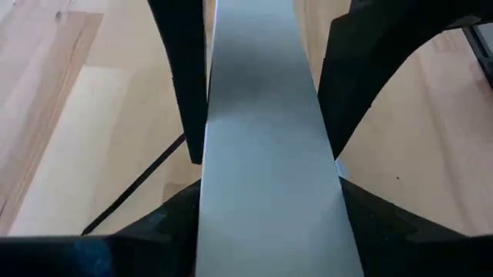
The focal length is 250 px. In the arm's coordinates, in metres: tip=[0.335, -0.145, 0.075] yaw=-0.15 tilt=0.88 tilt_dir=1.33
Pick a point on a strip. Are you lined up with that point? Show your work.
Strip: pixel (262, 138)
Spot straight below the gripper: (271, 184)
Error right in the image: about -0.007 m
Error up in the image: about 0.009 m
Image right, in the arm's axes = (cos(yaw), sin(yaw)) = (cos(-0.15), sin(-0.15)) = (0.989, -0.149)
Image up, in the arm's axes = (-sin(yaw), cos(yaw)) = (0.149, 0.989)
Move = error right * image right + error up * image up = -0.007 * (0.989, -0.149) + 0.009 * (0.149, 0.989) = (-0.006, 0.010) m
Target = tip + move = (0.335, -0.145) + (-0.006, 0.010) = (0.329, -0.135) m
Distance to move = sqrt((-0.006)^2 + 0.010^2) = 0.012 m
Lined up (within 0.02 m)? 0.012 < 0.02, so yes
